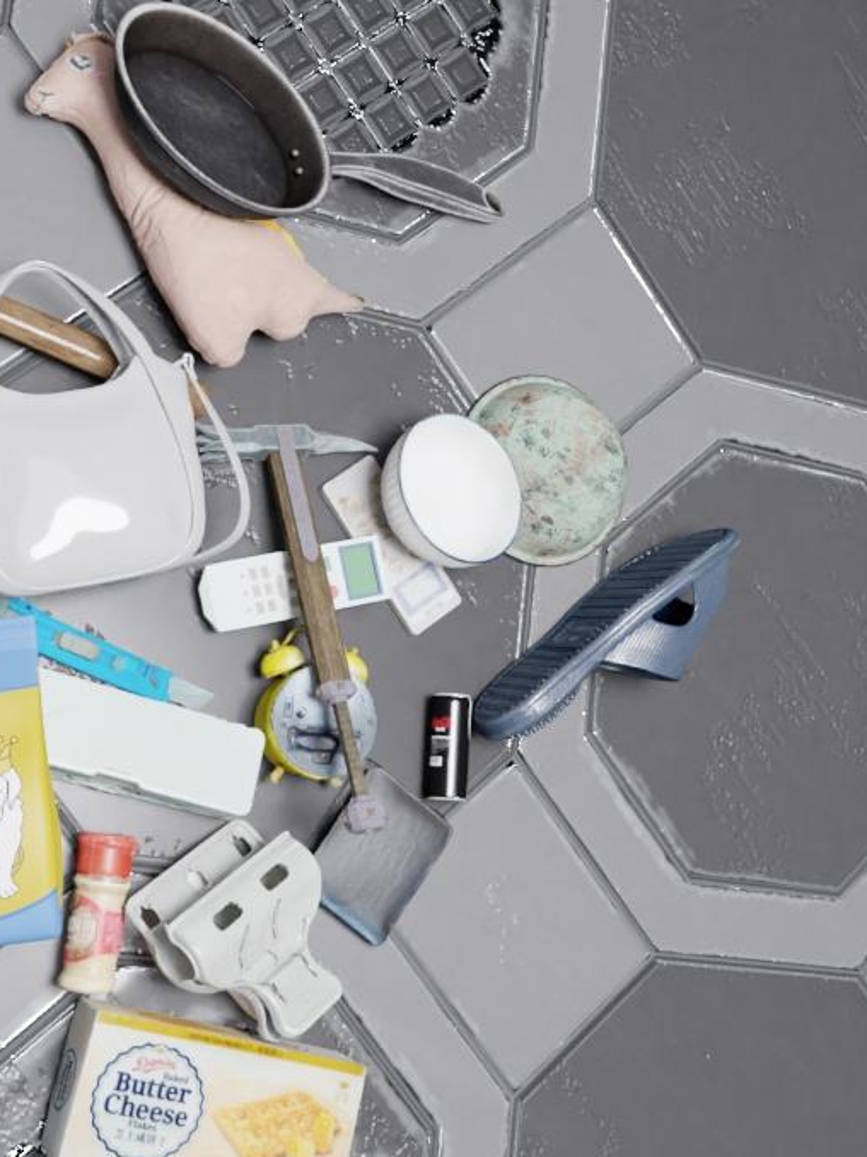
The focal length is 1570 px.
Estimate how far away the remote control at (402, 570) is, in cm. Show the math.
Edges: (344, 470), (437, 622)
True span parallel to the image plane ≈ 13.7 cm
Span in the image = sqrt((437 - 344)^2 + (622 - 470)^2) = 178 px
Distance = focal length * true span / span in the image = 1570 * 13.7 / 178 = 120.8 cm
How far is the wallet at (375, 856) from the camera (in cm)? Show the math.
Edges: (411, 792), (330, 914)
True span parallel to the image plane ≈ 10.9 cm
Span in the image = sqrt((411 - 330)^2 + (914 - 792)^2) = 146 px
Distance = focal length * true span / span in the image = 1570 * 10.9 / 146 = 117.2 cm
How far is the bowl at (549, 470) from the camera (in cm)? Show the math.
Edges: (522, 375), (576, 561)
True span parallel to the image plane ≈ 15.4 cm
Span in the image = sqrt((576 - 522)^2 + (561 - 375)^2) = 194 px
Distance = focal length * true span / span in the image = 1570 * 15.4 / 194 = 124.6 cm
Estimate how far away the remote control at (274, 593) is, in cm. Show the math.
Edges: (199, 602), (388, 566)
True span parallel to the image plane ≈ 14.4 cm
Span in the image = sqrt((388 - 199)^2 + (602 - 566)^2) = 192 px
Distance = focal length * true span / span in the image = 1570 * 14.4 / 192 = 117.8 cm
